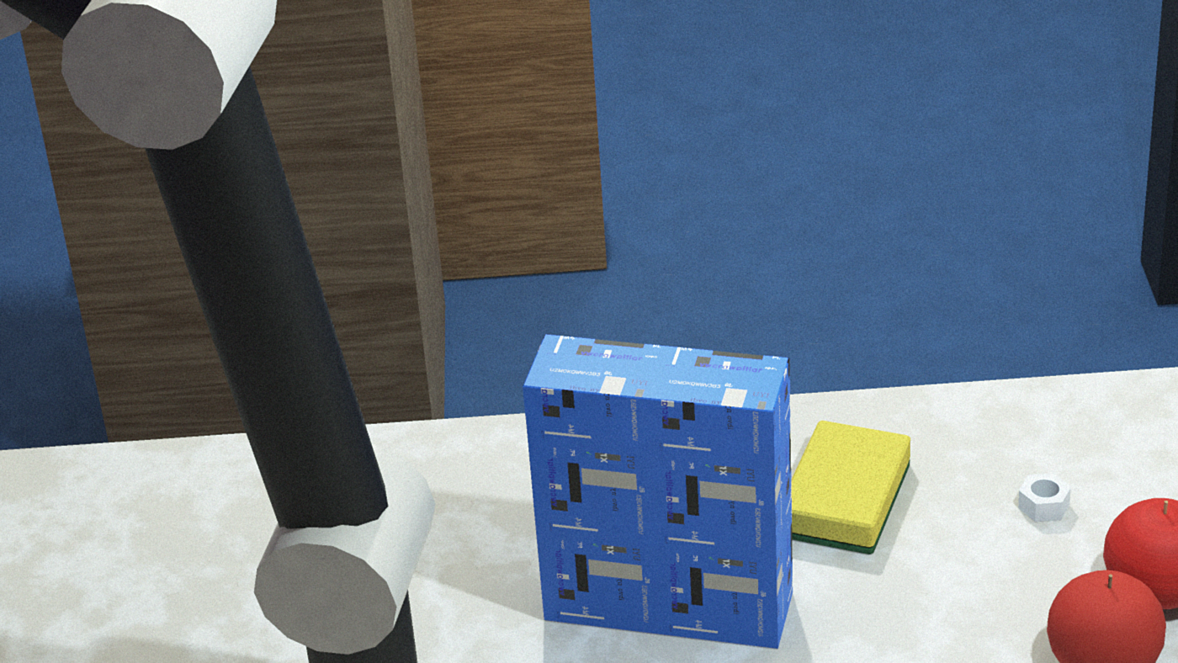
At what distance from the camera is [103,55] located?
131.9 centimetres

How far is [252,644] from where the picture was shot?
175.1 cm

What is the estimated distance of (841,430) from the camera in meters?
1.86

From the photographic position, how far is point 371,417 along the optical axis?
8.979ft

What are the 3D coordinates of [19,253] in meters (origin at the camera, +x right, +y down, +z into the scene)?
(-0.740, -0.101, 3.303)

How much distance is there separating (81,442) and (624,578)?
4.602 ft

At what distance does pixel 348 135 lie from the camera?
252.9cm

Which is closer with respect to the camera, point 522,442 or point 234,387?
point 234,387

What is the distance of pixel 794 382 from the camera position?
9.791 ft

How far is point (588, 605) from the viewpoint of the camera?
5.691 ft

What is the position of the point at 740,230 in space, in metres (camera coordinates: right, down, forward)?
(0.193, -0.129, 3.249)

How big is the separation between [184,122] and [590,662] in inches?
21.69

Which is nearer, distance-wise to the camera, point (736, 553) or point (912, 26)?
point (736, 553)

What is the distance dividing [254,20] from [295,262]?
144 mm

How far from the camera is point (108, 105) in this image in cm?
133.7

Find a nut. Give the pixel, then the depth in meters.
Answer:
(1044,497), 1.828 meters

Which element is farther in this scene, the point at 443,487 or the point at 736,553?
the point at 443,487

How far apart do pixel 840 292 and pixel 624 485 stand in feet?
4.92
